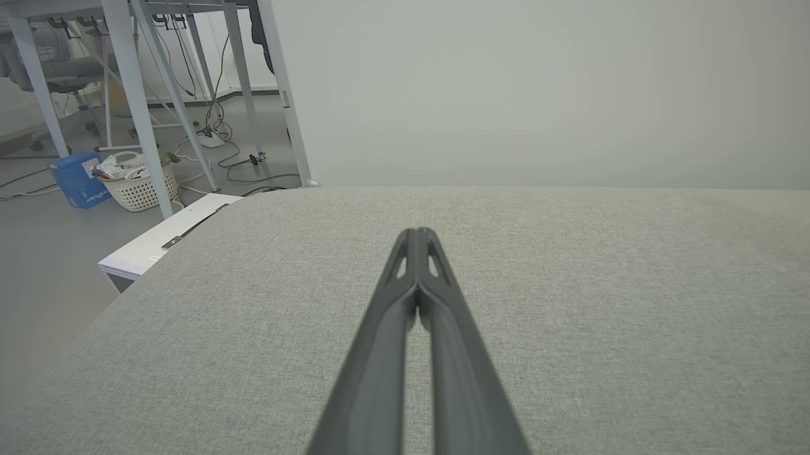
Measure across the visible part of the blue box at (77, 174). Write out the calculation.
True span ≈ 24.0 cm
Opposite edges: (70, 155), (89, 207)
Span in the image = √((89 − 70)² + (207 − 155)²) = 55 px
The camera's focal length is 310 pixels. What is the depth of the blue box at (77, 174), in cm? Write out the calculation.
Distance from the camera = focal length × true span ÷ span in the image = 310 × 24.0 ÷ 55 = 135.3 cm
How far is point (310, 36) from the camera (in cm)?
58.9
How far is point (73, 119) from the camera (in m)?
2.112
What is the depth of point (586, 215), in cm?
37.2
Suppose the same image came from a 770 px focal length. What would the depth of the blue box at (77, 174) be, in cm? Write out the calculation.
Distance from the camera = focal length × true span ÷ span in the image = 770 × 24.0 ÷ 55 = 336.0 cm
